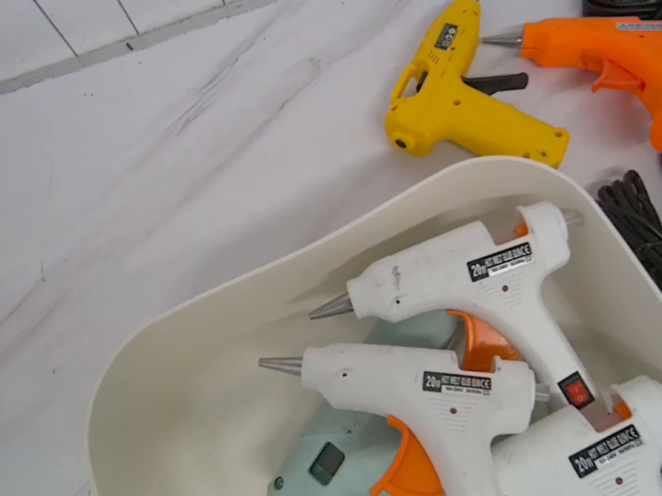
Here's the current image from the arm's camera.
Looking at this photo, what's the depth of point x=4, y=14? Give it in cm. Format: JSON
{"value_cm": 37.2}
Estimate depth: point x=443, y=356. Give it in cm. Format: JSON
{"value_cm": 21.5}
How far is point x=313, y=379 from me, looking through this camera? Give it in cm. Format: JSON
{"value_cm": 21.8}
Given point x=118, y=177 and point x=504, y=494, return the one closer to the camera. Format: JSON
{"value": "point x=504, y=494"}
How far off is point x=259, y=97 from whoever took this picture? Give it in cm. Format: JSON
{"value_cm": 36.9}
What's the camera's distance to point x=282, y=194? Give it in cm. Format: JSON
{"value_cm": 33.5}
